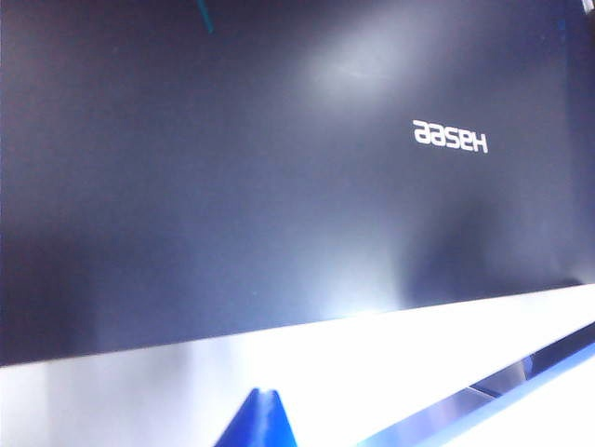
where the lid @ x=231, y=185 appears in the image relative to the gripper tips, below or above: Above.
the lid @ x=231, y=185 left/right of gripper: Left.
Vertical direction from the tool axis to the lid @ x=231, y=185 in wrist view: Up.
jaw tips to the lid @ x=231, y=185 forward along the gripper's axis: 52mm.
